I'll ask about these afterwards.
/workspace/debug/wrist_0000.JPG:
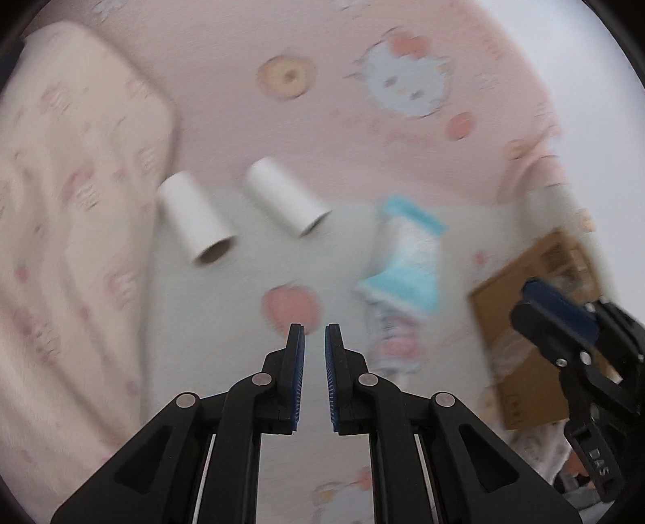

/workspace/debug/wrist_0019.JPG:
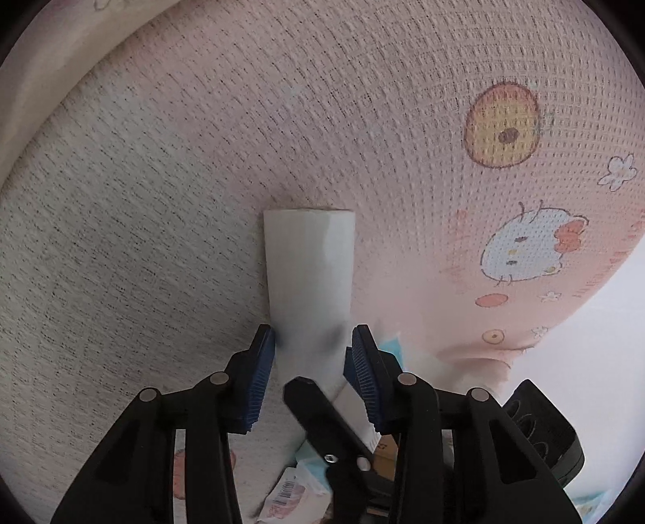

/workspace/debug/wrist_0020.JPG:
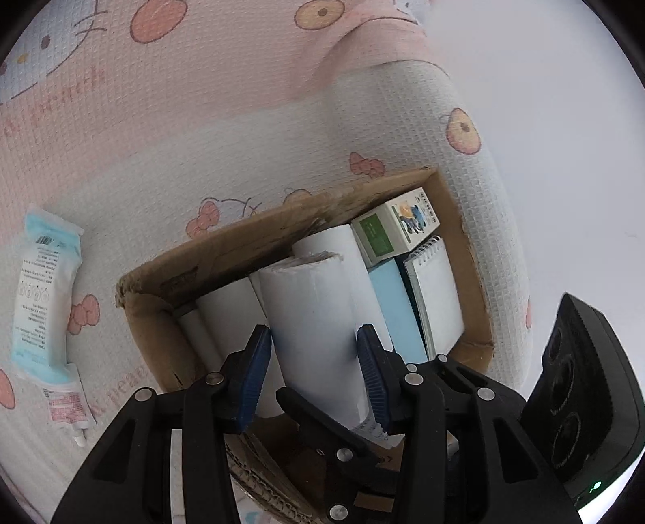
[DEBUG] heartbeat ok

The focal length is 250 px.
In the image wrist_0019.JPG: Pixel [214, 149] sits 3.8 in from the camera.
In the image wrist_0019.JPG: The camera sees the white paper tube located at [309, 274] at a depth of 4.3 in.
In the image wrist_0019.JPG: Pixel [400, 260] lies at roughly 9.5 in from the camera.
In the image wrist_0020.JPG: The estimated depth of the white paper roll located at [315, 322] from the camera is 4.3 in.
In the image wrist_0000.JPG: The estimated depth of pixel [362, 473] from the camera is 7.0 in.
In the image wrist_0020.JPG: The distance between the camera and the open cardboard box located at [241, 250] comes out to 5.1 in.
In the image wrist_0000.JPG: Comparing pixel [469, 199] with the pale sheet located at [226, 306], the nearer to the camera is the pale sheet located at [226, 306].
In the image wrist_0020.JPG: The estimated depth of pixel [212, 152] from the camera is 11.2 in.
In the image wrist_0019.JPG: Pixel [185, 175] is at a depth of 3.6 in.
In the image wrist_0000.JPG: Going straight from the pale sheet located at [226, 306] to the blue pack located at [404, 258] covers 7.8 in.
